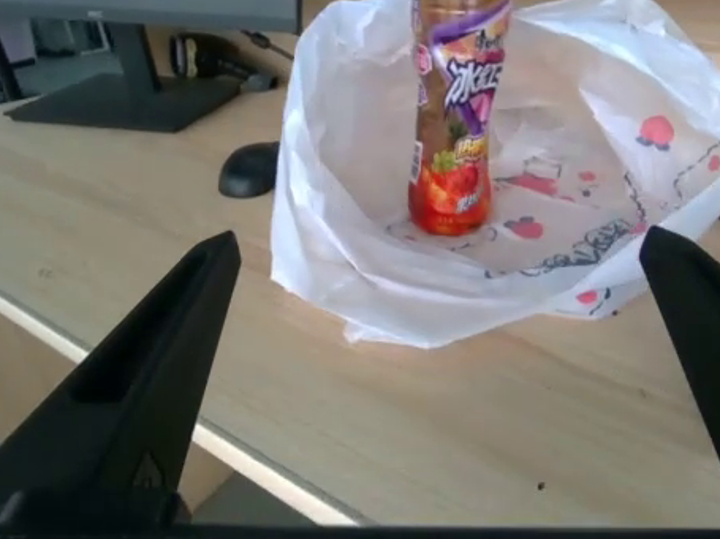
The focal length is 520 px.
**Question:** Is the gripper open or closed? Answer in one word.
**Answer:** Open

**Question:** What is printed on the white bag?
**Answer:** Red fruit-like shapes and dark lettering

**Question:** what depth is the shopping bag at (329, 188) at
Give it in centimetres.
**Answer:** 34.3 centimeters

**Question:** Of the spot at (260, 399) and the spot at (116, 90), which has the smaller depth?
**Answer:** the spot at (260, 399)

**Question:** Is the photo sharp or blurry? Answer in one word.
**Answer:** Blurry

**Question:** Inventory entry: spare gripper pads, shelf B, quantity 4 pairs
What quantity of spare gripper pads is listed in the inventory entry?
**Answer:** 4 pairs

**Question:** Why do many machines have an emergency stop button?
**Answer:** It lets someone halt the machine quickly if something goes wrong.

